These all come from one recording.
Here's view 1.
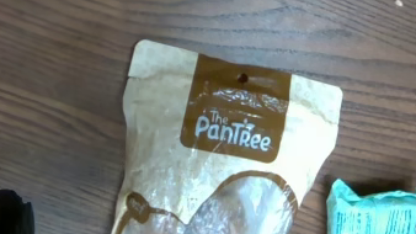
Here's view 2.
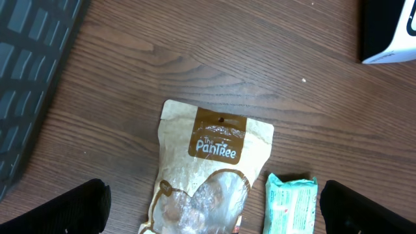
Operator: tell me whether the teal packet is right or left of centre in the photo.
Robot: right
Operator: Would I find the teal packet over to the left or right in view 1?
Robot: right
